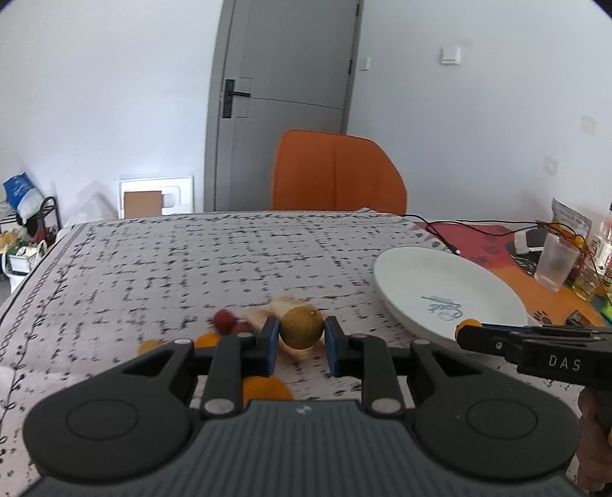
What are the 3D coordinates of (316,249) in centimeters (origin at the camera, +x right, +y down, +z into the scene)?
(1.8, -0.8, 41.8)

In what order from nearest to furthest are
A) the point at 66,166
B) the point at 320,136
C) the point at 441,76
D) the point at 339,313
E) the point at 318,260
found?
the point at 339,313
the point at 318,260
the point at 320,136
the point at 441,76
the point at 66,166

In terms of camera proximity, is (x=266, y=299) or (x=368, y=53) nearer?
(x=266, y=299)

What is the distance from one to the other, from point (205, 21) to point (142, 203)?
1.152 m

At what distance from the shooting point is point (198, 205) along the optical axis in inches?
65.34

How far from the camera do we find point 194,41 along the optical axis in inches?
46.54

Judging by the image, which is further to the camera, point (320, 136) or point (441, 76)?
point (441, 76)

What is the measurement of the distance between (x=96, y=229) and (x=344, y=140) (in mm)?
769

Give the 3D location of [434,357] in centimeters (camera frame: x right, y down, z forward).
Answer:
(4.5, 3.5, 8.5)

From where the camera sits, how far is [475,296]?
337 millimetres

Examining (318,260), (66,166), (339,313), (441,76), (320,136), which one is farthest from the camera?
(66,166)

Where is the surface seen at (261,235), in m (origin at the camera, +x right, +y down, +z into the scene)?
(-0.066, -0.031, 0.439)

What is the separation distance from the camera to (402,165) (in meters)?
1.299

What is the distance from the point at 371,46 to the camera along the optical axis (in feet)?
4.472

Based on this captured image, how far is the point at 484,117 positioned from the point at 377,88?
771 mm

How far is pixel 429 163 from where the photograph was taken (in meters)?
1.126

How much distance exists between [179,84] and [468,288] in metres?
1.668

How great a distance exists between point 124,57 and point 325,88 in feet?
4.138

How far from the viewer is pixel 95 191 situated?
53.89 inches

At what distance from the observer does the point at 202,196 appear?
5.396 feet

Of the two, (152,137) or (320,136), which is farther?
(152,137)

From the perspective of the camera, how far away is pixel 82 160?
4.111ft

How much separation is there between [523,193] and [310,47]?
4.781 ft
